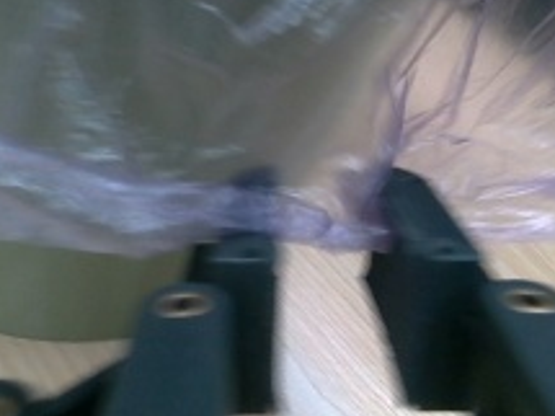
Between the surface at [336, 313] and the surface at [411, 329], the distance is 5.8 inches.
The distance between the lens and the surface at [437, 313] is 2.9 inches.
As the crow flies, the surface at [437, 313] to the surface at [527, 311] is 0.5 inches.
